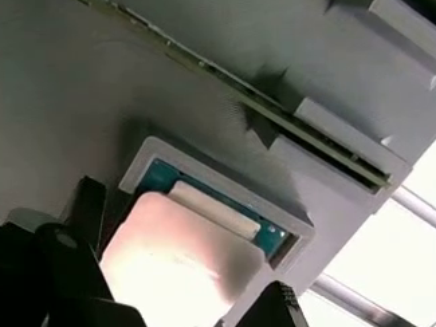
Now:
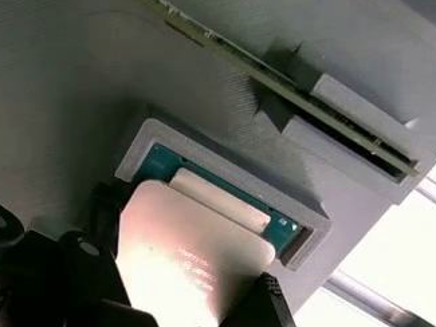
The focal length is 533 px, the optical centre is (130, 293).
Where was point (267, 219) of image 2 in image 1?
[257, 226]
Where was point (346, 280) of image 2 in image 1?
[331, 283]
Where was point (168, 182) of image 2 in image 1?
[166, 194]
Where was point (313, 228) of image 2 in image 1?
[299, 235]
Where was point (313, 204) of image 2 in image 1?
[299, 213]
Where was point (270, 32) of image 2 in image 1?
[259, 59]
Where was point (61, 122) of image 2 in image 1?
[69, 139]
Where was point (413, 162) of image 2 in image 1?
[387, 176]
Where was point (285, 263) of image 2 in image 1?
[274, 267]
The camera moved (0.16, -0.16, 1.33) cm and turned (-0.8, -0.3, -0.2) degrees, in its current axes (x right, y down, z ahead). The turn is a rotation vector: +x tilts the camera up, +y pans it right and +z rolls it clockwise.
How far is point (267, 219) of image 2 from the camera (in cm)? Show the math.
Same point in image 1: (257, 226)
Lens distortion: small
Corrected for the turn = (257, 226) rotated by (0.8, 0.3, 0.2) degrees = (260, 219)
Parallax in x = 260 − 267 = -7 px, too small to triangulate
Depth ≈ 14.3 cm
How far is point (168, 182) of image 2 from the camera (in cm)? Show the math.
Same point in image 1: (166, 194)
Lens distortion: small
Corrected for the turn = (166, 194) rotated by (0.8, 0.3, 0.2) degrees = (169, 186)
Parallax in y = 186 − 182 = 4 px, too small to triangulate
Depth ≈ 13.8 cm
